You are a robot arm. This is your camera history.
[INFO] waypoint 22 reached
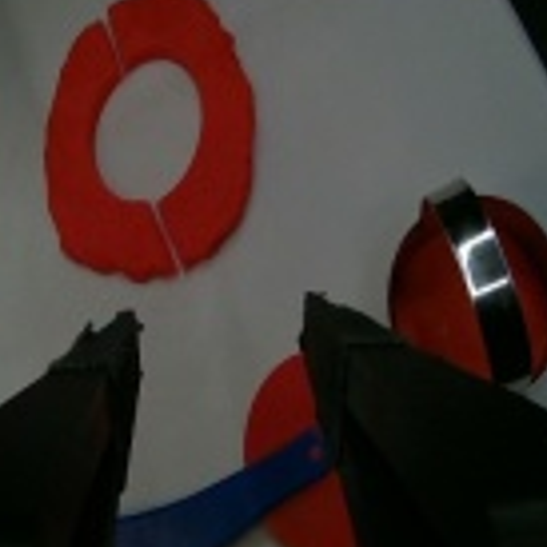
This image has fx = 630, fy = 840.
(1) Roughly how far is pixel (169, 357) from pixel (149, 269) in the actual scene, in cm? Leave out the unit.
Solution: 3.3
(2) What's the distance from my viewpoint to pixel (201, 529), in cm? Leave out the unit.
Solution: 25.9
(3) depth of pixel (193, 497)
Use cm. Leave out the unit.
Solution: 26.1
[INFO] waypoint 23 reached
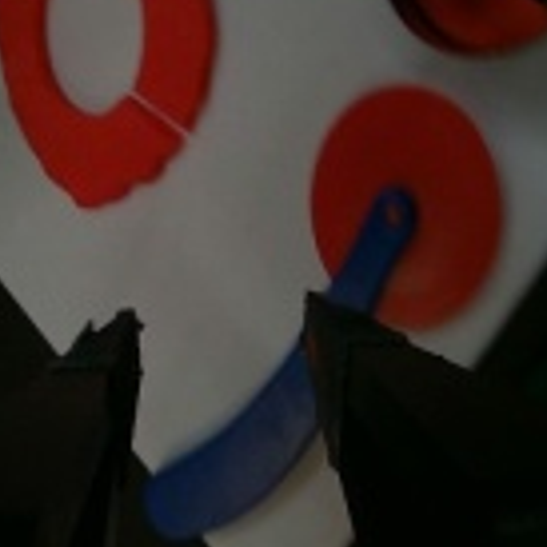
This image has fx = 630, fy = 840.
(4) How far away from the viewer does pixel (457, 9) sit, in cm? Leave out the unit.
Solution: 18.4
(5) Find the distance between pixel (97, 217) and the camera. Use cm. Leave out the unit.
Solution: 28.2
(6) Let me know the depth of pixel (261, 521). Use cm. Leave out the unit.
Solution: 26.7
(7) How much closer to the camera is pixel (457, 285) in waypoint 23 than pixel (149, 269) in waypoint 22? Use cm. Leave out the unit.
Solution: 8.0
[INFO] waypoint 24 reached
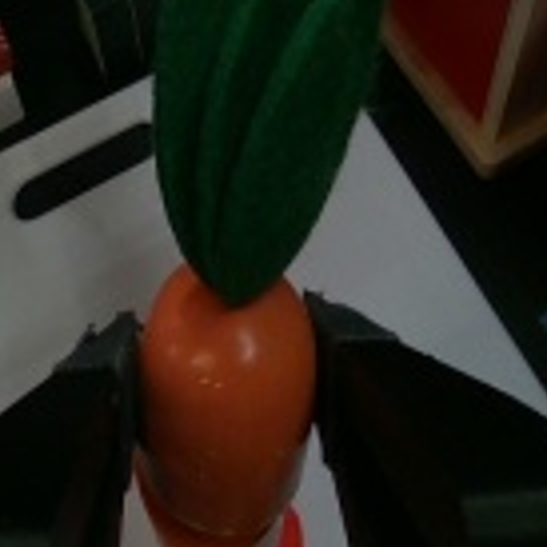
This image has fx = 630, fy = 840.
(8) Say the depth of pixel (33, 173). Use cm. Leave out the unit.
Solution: 34.1
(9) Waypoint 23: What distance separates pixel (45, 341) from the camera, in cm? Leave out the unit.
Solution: 31.5
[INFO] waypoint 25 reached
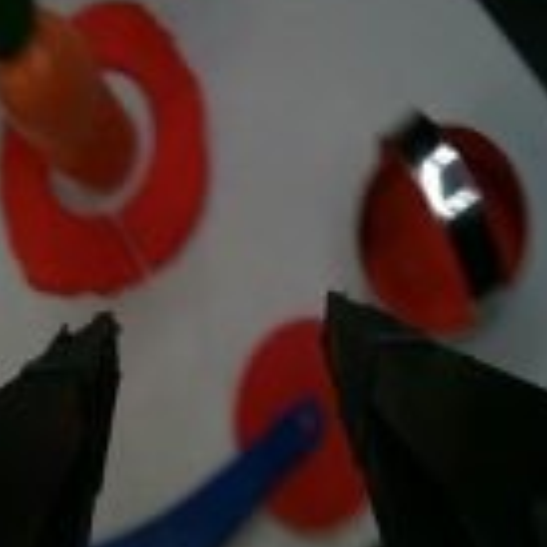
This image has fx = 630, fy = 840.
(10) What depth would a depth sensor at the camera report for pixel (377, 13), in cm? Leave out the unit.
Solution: 27.8
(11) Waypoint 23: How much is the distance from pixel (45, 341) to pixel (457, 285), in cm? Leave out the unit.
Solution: 20.6
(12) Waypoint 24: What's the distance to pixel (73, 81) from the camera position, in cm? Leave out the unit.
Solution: 37.5
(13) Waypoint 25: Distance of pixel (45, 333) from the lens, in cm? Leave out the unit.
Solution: 29.3
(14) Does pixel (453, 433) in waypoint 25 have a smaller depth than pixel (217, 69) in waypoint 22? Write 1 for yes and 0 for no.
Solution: 1
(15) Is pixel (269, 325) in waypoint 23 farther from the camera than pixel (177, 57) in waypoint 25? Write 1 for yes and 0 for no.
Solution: 0
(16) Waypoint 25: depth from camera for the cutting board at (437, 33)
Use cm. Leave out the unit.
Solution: 27.0
